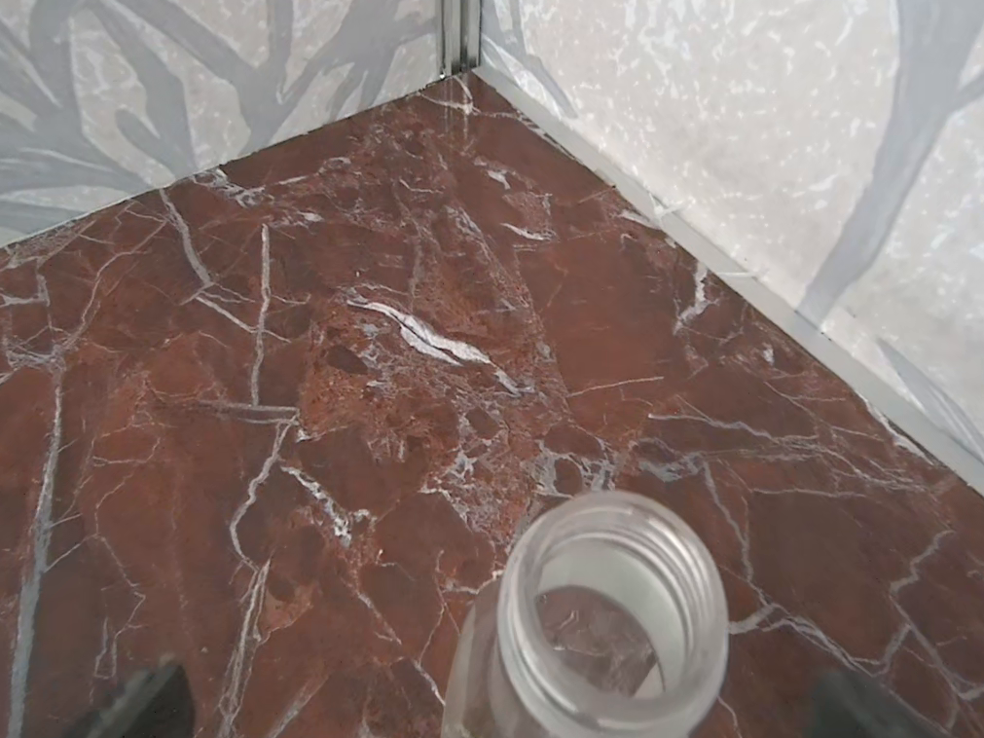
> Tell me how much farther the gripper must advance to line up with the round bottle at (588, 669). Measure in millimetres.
17 millimetres
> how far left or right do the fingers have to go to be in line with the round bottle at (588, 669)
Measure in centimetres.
1.6 centimetres to the right
